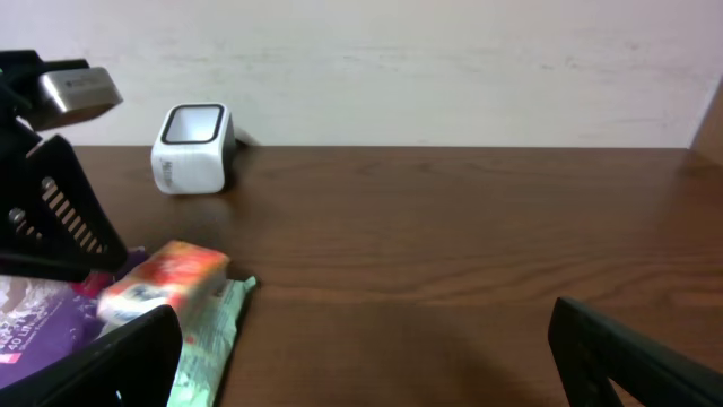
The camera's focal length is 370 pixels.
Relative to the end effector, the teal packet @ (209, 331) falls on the left.
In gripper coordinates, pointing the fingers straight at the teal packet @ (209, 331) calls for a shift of 11cm to the left and 12cm down.
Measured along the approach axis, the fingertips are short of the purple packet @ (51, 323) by 10cm.
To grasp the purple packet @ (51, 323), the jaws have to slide left.
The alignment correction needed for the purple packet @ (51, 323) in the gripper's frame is 19cm to the left and 9cm down.
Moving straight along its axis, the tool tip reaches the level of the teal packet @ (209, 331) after 13cm.
